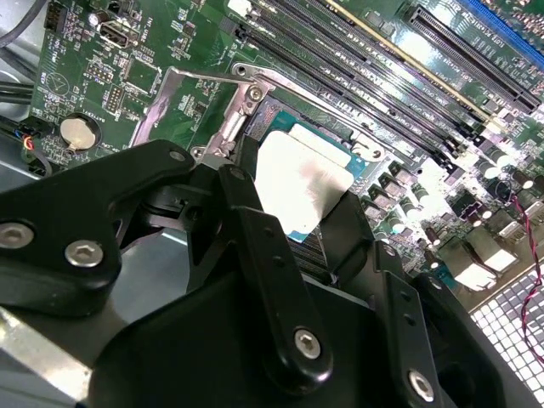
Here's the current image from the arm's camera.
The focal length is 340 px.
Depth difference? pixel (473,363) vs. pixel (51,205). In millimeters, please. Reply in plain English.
By about 20 mm.
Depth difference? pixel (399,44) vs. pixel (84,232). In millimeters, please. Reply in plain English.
By about 107 mm.
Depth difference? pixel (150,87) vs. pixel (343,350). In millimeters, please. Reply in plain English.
By about 115 mm.
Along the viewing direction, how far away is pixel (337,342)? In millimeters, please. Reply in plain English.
Looks like 74 mm.
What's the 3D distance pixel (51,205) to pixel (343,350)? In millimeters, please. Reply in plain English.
Looks like 68 mm.
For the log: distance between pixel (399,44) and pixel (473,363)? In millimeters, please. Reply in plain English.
Best guess: 150 mm.
